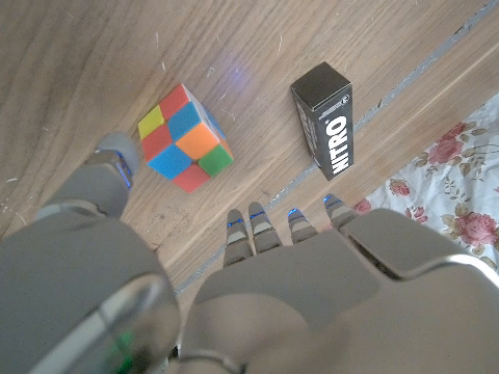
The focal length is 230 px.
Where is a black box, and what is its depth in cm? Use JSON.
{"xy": [321, 89], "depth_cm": 21.5}
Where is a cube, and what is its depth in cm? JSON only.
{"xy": [182, 138], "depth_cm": 16.2}
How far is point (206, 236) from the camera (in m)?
0.365
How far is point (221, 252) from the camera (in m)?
0.432
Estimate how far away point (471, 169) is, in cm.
44.2
